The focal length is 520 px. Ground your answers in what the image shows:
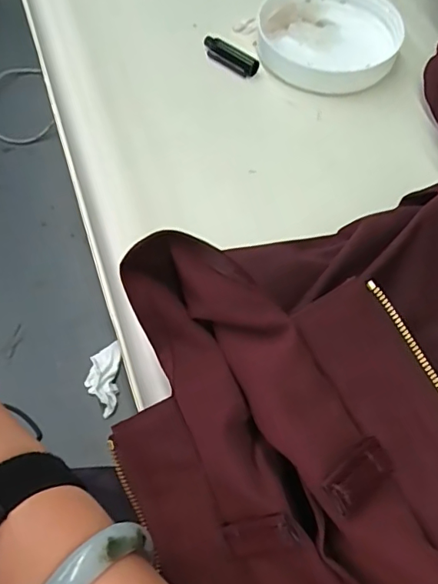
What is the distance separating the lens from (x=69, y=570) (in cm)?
18.8

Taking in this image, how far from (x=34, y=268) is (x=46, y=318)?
0.465 feet

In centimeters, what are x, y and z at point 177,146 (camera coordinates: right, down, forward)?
(-3.2, -11.0, 41.6)

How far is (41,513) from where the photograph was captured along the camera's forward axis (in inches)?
8.13

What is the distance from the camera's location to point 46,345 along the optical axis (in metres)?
1.145

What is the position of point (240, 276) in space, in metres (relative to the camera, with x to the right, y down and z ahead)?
(0.010, -0.006, 0.232)

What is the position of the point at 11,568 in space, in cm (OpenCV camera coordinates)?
(-8.4, 11.1, 19.9)

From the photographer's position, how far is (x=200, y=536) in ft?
0.743

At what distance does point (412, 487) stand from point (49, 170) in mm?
1318

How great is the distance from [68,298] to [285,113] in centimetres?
88.4

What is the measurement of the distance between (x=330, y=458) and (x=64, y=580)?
112 mm

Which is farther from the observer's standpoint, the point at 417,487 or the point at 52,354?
the point at 52,354

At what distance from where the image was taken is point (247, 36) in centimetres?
44.5

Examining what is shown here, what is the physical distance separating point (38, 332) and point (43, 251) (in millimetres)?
222

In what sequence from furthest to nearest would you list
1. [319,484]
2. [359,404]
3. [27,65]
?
[27,65]
[359,404]
[319,484]

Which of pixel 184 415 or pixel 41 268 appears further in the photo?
pixel 41 268

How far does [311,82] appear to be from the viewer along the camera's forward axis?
1.357 ft

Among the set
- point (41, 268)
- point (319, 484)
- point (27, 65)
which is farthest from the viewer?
point (27, 65)

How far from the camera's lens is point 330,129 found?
15.90 inches

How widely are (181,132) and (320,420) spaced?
0.279m

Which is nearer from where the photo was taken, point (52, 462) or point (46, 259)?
point (52, 462)

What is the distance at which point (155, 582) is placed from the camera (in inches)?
7.81

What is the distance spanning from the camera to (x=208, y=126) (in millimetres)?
407
